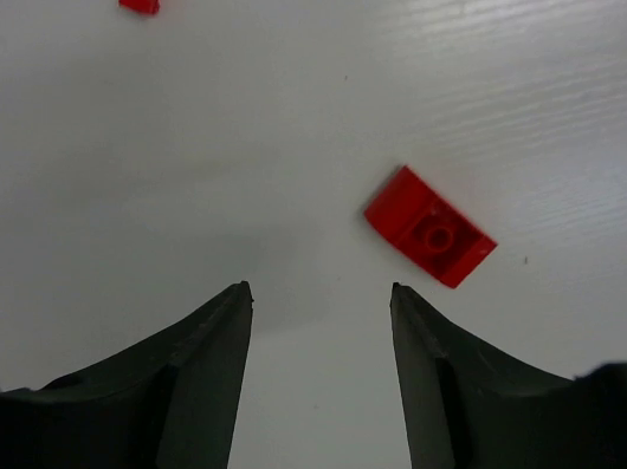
Prompt: Compute the depth of the surface at (432,17) in camera coordinates. (Unit: centimetres) Digits only.
Response: 20.1

Prompt: From where this photo was taken, how far away is the surface at (574,314) in centimetres? Digits only.
Response: 25.2

Prompt: What distance separates the surface at (264,425) from the camera in centimetres? Digits only.
Response: 28.1

Prompt: For this image, is the camera closer to the surface at (310,241) or not, when compared with the surface at (490,10)? Reply YES or NO.
Response: NO

Prompt: Estimate the true distance between the surface at (55,67) and the surface at (490,10). (Unit: centimetres) Digits only.
Response: 19.4

Prompt: Estimate the distance that separates the surface at (574,314) and the surface at (310,241). (Unit: centimetres) Digits only.
Response: 15.5

Prompt: The surface at (264,425) is how far from the surface at (79,164) in centimetres? Digits only.
Response: 17.9

